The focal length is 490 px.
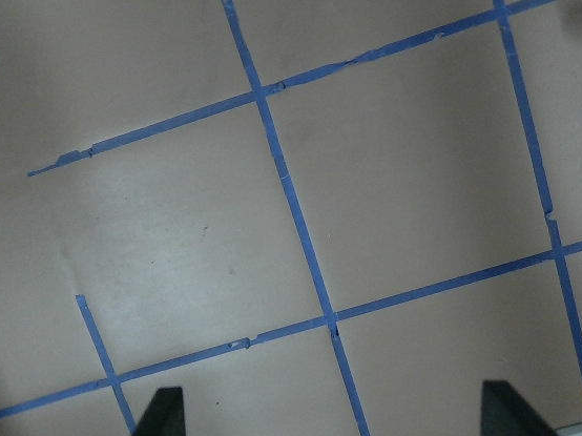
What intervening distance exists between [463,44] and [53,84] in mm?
399

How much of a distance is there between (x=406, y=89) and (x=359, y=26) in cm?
7.3

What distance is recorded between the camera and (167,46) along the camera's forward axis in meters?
0.471

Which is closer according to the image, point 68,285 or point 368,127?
point 368,127

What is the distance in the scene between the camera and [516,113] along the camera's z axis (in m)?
0.466

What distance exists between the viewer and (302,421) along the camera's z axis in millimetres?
531

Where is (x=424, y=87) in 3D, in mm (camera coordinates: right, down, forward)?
(128, -124, 466)

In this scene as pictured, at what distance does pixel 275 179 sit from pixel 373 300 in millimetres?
161

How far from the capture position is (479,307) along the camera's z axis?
1.642 feet

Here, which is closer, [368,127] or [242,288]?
[368,127]

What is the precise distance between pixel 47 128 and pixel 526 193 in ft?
1.574

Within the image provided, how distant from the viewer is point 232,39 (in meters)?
0.467

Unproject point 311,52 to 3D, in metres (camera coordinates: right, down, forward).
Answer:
(0.020, -0.158, 0.465)

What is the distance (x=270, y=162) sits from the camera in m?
0.485

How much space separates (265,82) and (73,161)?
0.688 feet

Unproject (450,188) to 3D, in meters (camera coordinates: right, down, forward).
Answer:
(0.157, -0.029, 0.481)

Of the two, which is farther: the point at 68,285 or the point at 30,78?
the point at 68,285

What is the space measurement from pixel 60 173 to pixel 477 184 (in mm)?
418

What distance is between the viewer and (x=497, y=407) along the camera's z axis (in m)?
0.132

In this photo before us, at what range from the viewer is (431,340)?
0.509 meters

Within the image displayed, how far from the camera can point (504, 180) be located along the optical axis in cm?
47.7
